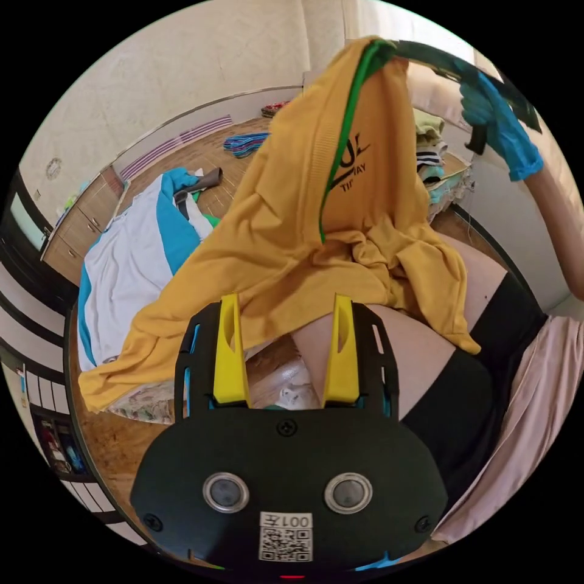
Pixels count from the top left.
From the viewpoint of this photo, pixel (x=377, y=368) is 7.1 cm away.
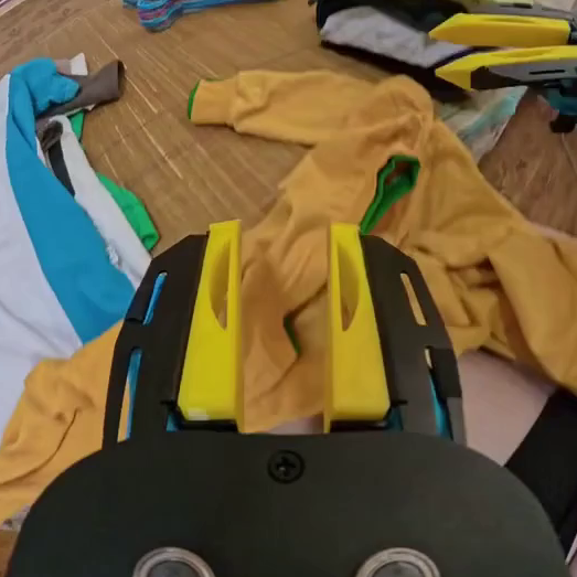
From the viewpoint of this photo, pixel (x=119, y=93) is 38.4 cm away.
